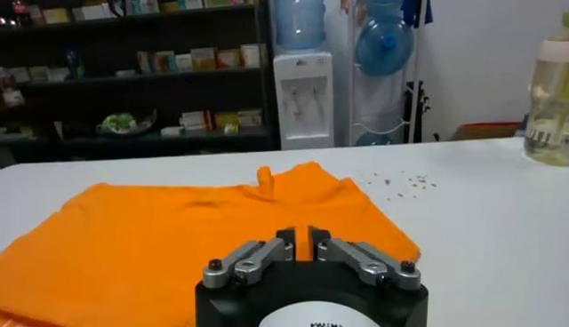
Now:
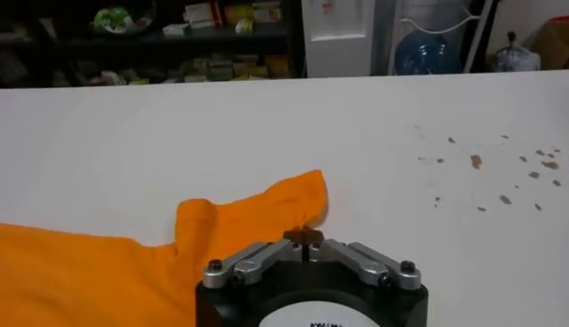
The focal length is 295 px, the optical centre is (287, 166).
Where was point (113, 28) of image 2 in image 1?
[117, 130]
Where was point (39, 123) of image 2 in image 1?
[110, 178]
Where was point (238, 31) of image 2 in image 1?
[226, 132]
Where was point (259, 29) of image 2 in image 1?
[243, 131]
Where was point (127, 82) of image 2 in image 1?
hidden
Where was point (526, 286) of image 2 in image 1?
[408, 224]
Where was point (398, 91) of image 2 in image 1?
[347, 154]
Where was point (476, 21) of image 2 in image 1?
[408, 125]
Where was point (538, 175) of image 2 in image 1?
[417, 185]
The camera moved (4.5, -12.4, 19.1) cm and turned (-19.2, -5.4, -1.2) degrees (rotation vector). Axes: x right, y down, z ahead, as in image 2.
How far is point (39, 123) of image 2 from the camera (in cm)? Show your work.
Same point in image 1: (110, 178)
Lens distortion: small
Corrected for the turn = (110, 178) rotated by (19.2, 5.4, 1.2) degrees = (140, 75)
Disparity in x = 140 − 39 = 101 px
Pixels from centre = 140 − 287 = -147 px
Depth = (focal length × move right − pixels from centre × move ahead) ÷ disparity = (295 × 4.5 − (-147) × 19.1) ÷ 101 = (1327.5 − (-2807.7)) ÷ 101 = 4135.2 ÷ 101 = 40.9 cm
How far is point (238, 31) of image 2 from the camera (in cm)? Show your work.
Same point in image 1: (226, 132)
Lens distortion: small
Corrected for the turn = (226, 132) rotated by (19.2, 5.4, 1.2) degrees = (252, 24)
Disparity in x = 252 − 238 = 14 px
Pixels from centre = 252 − 287 = -35 px
Depth = (focal length × move right − pixels from centre × move ahead) ÷ disparity = (295 × 4.5 − (-35) × 19.1) ÷ 14 = (1327.5 − (-668.5)) ÷ 14 = 1996 ÷ 14 = 142.6 cm
